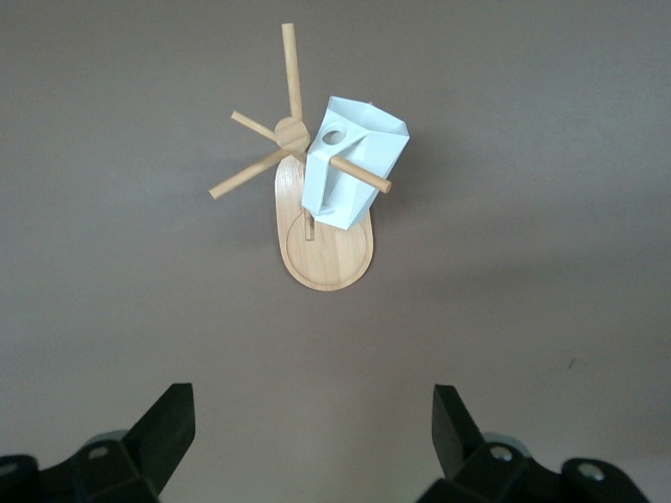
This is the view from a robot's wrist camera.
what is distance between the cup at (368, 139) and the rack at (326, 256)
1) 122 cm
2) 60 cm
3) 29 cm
3
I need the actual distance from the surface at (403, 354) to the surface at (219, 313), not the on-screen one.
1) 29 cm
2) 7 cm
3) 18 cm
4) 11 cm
1
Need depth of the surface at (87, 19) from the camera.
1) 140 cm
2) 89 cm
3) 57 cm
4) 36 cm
3
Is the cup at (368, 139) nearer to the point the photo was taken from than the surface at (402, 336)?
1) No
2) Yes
2
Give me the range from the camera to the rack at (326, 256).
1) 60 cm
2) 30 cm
1
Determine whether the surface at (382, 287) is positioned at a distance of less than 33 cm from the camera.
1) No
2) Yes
1
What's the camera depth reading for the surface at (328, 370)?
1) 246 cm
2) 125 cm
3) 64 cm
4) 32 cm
3
